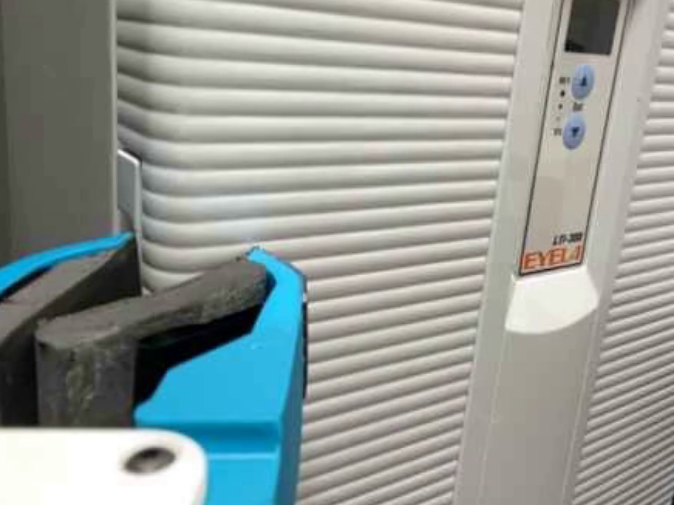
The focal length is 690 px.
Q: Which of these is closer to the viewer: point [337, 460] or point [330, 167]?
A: point [330, 167]
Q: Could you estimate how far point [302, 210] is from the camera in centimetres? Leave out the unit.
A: 21.6
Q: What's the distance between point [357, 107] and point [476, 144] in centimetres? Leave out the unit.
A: 5.5
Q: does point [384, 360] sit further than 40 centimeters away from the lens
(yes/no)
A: No.
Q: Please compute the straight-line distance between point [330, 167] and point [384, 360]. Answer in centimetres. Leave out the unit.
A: 7.9
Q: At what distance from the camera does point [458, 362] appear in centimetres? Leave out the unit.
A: 27.9
